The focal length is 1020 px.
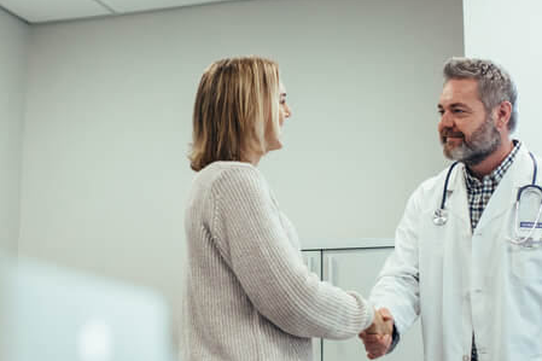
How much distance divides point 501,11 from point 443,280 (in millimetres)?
1670

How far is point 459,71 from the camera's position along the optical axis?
2.39m

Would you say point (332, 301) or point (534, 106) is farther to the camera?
point (534, 106)

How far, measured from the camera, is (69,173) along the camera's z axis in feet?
15.2

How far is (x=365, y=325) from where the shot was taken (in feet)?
5.62

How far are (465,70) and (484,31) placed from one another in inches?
50.6

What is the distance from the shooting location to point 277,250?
158 cm

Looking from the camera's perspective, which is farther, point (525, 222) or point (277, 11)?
point (277, 11)

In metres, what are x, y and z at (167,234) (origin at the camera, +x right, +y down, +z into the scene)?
(-0.45, 0.23, 4.40)

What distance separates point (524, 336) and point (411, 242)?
1.19ft

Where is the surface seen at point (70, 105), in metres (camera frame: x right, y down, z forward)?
(-0.93, -0.35, 4.69)

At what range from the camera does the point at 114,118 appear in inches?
182

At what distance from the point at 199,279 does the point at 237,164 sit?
0.19m

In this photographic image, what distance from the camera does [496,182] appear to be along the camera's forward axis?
2259 mm

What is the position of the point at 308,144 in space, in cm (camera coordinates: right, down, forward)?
(16, -15, 429)

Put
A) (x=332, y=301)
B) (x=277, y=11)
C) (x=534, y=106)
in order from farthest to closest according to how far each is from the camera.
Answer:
(x=277, y=11) > (x=534, y=106) > (x=332, y=301)

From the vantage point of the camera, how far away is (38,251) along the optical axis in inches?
182

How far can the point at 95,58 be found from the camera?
4.67 m

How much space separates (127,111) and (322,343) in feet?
5.18

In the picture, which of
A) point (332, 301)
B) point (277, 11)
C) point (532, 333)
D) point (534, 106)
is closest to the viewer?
point (332, 301)

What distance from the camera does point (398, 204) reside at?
410 centimetres

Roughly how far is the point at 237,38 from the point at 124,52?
1.81 feet
